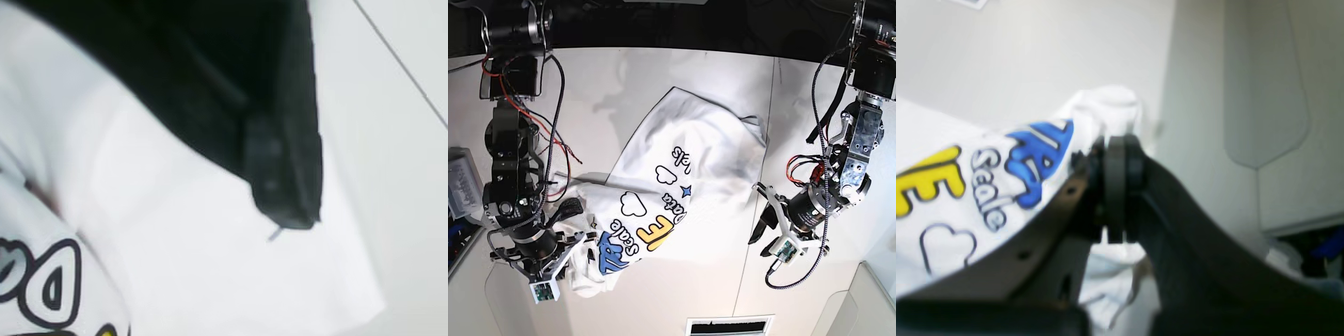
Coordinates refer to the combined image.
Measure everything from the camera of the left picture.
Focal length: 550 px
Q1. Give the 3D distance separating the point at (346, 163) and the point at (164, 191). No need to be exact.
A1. 3 inches

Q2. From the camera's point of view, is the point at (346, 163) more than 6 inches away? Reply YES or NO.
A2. YES

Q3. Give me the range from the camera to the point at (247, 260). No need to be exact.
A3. 11 inches

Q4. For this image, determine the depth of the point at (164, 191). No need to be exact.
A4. 10 inches

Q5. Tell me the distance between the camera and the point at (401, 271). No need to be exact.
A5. 11 inches

